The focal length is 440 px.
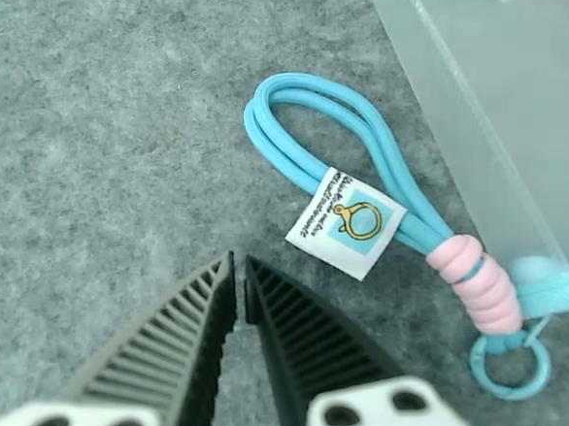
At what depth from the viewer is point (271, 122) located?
145 millimetres

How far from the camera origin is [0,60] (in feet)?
0.559

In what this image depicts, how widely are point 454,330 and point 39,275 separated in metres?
0.136

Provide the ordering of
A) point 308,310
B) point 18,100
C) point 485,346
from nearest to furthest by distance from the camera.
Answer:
point 308,310 → point 485,346 → point 18,100

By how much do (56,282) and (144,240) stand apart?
0.032 meters

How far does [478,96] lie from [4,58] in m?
0.177

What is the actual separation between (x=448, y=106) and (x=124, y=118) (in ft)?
0.376

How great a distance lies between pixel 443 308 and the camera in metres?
0.137

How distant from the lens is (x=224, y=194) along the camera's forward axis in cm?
15.1

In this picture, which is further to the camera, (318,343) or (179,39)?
(179,39)

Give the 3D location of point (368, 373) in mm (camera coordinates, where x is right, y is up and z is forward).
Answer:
(16, -31, 86)

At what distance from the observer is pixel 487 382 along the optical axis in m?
0.130

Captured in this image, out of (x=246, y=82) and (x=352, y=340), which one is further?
(x=246, y=82)

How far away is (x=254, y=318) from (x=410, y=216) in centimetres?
5.7

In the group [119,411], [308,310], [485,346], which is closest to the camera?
[119,411]

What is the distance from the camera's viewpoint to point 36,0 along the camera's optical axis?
0.176 meters

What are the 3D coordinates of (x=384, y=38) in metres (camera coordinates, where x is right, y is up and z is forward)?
(0.036, 0.063, 0.158)

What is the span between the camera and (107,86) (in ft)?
0.537

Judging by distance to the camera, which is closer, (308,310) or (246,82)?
(308,310)

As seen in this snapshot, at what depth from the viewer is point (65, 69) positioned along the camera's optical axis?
0.167 metres

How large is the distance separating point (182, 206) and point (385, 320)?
7.7 cm

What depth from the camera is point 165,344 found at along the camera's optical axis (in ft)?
0.307

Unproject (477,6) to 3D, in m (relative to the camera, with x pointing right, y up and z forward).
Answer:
(0.069, 0.074, 0.157)
